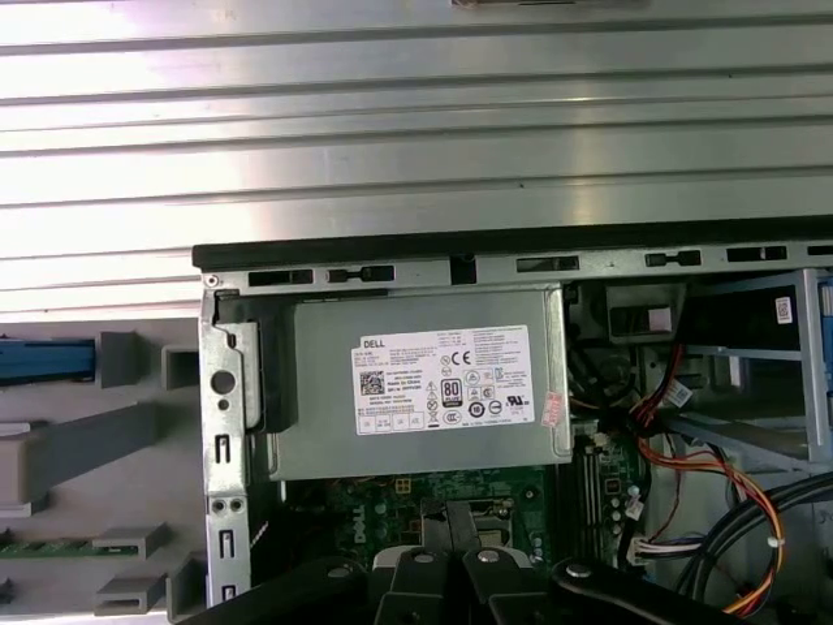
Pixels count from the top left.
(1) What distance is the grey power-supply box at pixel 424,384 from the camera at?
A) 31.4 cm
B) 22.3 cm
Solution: B
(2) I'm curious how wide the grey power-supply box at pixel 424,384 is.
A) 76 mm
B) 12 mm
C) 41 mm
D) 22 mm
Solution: A
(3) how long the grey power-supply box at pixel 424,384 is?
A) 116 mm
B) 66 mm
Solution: A
